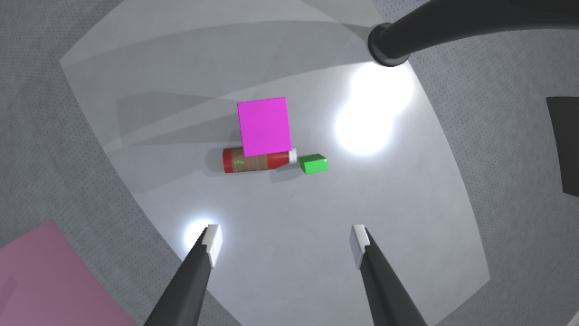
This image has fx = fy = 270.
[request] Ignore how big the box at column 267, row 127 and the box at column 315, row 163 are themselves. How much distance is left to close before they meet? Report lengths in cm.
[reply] About 5 cm
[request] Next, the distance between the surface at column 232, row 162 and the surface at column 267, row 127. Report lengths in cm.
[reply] About 19 cm
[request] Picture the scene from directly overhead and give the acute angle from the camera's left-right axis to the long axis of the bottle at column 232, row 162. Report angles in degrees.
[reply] About 4 deg
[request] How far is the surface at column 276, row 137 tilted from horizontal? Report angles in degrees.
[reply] About 0 deg
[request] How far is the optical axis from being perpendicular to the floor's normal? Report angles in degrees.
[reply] About 79 deg
